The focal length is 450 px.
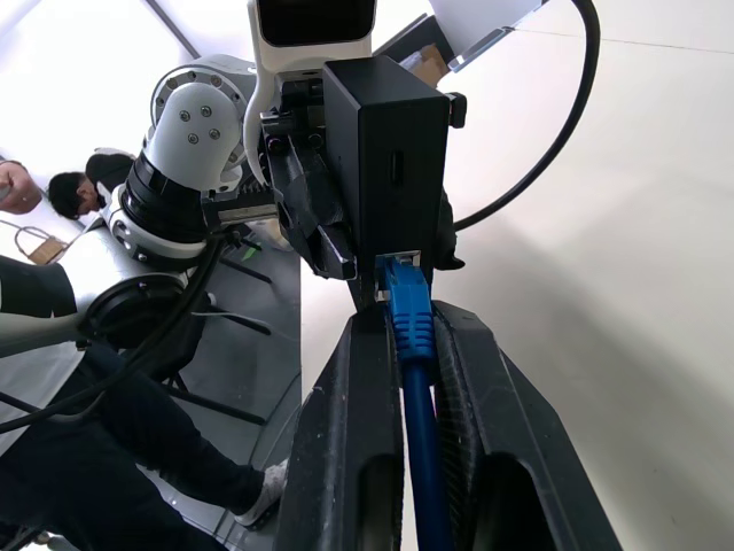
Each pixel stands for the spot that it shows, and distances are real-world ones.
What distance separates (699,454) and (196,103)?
262mm

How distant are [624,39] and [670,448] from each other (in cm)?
38.3

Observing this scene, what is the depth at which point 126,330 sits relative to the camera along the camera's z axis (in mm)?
269

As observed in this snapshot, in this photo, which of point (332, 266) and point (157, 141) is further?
point (157, 141)

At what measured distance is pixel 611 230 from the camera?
0.269 m

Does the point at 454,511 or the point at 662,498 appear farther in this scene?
the point at 662,498

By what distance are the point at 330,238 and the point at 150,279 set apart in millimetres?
193

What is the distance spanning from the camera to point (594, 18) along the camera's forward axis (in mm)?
184

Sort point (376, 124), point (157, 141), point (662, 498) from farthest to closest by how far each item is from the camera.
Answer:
1. point (157, 141)
2. point (662, 498)
3. point (376, 124)

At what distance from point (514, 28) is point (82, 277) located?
639 mm

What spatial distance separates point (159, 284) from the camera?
26.8 cm

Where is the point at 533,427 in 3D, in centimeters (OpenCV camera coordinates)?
(2.4, 2.1, 6.2)

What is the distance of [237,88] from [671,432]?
247mm

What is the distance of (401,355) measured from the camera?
8.3 centimetres

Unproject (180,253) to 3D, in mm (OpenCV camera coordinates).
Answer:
(-106, -13, 264)

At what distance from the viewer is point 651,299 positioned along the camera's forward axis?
225mm

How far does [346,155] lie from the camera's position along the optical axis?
10.3 cm

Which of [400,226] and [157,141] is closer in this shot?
[400,226]

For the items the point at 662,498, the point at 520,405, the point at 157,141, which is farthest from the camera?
the point at 157,141

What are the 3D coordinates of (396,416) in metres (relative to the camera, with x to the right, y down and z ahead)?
(0.005, 0.019, 0.062)

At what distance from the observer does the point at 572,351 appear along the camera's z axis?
23.0cm

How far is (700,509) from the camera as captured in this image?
0.160m

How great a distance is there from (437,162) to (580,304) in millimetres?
187
